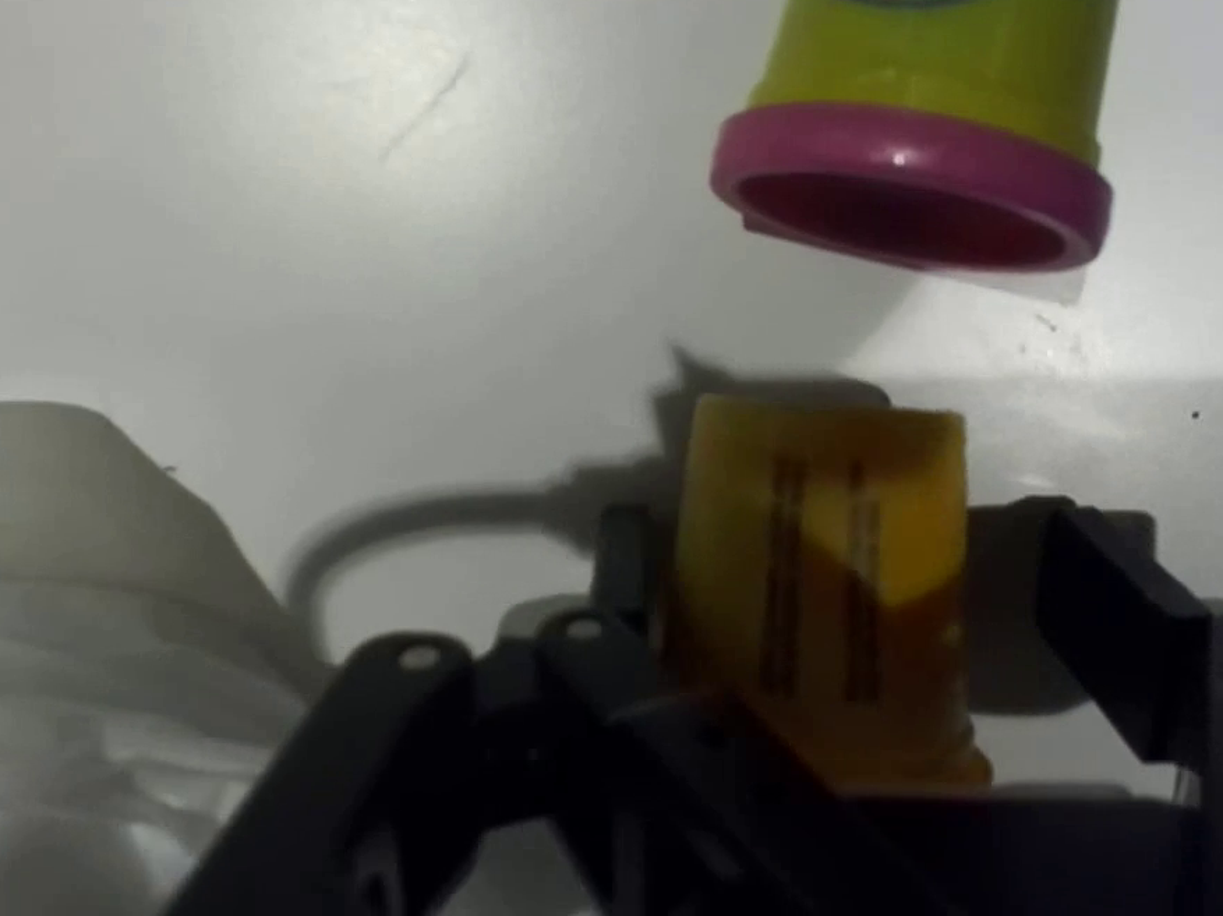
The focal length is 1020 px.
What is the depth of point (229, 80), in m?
0.159
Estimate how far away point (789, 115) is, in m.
0.116
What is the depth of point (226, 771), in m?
0.126
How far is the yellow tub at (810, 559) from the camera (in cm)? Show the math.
Physical size: about 4.0 cm
Edge pixels: (672, 593), (961, 593)
Size in pixels = 961 - 672 = 289 px
Distance = focal length * physical size / size in pixels = 1020 * 4.0 / 289 = 14.1 cm
